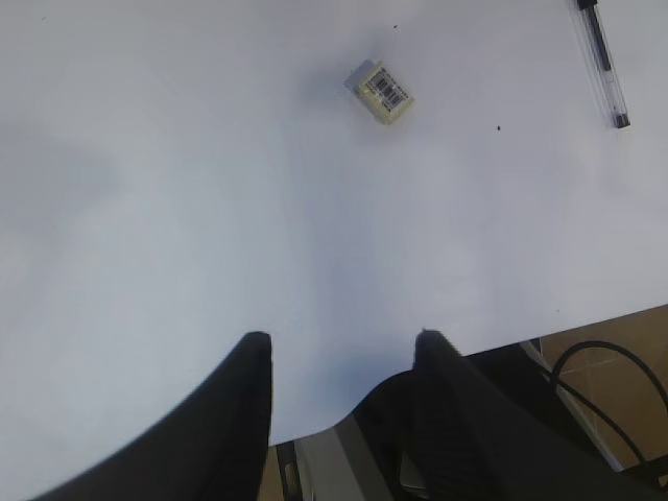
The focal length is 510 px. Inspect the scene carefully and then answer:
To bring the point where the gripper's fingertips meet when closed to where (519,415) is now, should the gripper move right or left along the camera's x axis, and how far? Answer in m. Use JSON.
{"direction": "right", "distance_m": 0.027}

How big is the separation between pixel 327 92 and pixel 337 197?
0.216ft

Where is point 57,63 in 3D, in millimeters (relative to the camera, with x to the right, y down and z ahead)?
(-157, -97, 295)

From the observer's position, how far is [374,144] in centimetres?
32.8

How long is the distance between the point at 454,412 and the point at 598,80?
1.100ft

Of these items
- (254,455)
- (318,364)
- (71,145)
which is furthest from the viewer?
(318,364)

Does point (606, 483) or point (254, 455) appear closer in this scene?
point (606, 483)

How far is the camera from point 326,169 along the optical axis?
1.062ft

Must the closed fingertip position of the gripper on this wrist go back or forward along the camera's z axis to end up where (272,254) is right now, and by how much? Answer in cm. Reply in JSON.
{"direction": "forward", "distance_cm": 20.1}

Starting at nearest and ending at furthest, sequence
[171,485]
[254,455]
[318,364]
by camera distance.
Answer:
[171,485] < [254,455] < [318,364]

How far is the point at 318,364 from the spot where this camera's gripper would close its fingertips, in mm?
219

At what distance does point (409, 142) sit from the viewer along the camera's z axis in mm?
331

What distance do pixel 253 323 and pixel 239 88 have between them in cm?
14.5

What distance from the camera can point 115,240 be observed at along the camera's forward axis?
0.306m

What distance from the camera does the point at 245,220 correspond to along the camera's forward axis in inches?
12.51

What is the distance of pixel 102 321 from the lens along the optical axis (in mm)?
309

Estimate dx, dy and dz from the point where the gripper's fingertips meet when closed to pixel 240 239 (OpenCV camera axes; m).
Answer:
(-0.061, -0.028, 0.198)

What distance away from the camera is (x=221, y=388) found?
0.297 ft

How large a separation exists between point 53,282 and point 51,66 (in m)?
0.124

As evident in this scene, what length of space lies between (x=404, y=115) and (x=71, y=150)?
0.660 ft

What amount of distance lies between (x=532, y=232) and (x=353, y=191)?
5.02 inches

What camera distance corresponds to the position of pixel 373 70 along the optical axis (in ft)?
1.024

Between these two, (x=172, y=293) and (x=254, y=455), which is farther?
(x=172, y=293)

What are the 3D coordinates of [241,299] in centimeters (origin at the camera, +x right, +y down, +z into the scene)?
(-5.8, 4.1, 32.1)

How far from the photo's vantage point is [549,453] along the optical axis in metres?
0.072

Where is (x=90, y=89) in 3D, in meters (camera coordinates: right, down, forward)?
(-0.141, -0.083, 0.298)

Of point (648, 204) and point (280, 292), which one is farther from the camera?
point (648, 204)
